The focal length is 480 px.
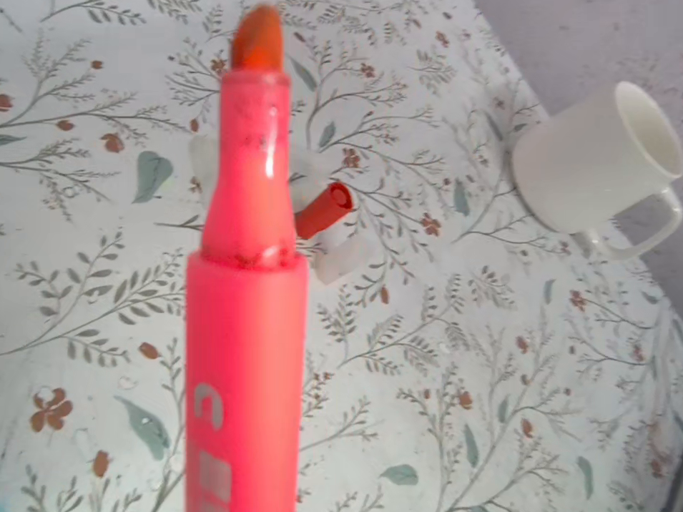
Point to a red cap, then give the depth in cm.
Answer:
[328,205], 27.1 cm

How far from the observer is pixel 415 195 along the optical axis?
37.5 cm

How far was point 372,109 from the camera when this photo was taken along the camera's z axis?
0.384 meters

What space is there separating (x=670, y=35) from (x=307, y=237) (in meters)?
0.446

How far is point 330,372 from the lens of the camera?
0.884ft

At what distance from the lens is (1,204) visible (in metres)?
0.190

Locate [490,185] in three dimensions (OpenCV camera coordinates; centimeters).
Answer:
(11.9, -5.5, 44.3)

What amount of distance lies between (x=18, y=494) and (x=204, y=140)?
191 mm

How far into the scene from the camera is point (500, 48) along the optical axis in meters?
0.555

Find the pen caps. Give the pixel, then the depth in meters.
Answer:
[339, 259], 0.305 meters

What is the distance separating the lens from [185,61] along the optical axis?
28.6 cm

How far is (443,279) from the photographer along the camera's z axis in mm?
359

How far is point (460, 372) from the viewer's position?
33.4 centimetres

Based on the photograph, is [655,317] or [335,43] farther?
[655,317]

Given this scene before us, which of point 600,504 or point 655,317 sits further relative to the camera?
point 655,317

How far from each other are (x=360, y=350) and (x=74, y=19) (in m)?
0.241

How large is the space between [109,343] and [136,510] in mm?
67

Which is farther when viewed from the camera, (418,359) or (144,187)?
(418,359)

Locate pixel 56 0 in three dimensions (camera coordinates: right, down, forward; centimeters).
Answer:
(-16.0, -13.5, 24.5)
